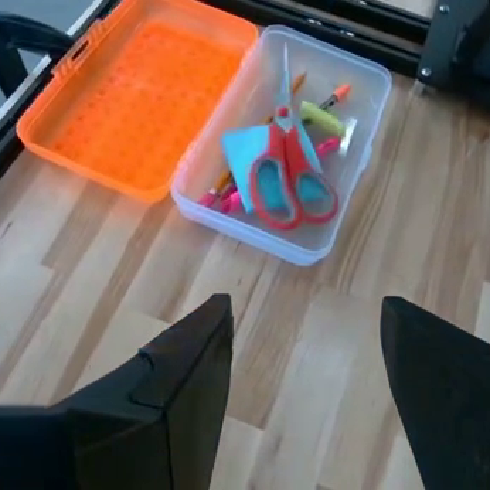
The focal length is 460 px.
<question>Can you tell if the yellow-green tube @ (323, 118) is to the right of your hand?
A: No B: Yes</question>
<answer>B</answer>
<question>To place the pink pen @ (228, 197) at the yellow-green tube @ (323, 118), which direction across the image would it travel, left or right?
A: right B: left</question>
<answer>A</answer>
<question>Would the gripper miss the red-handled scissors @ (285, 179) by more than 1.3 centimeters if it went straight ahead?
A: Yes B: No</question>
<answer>A</answer>
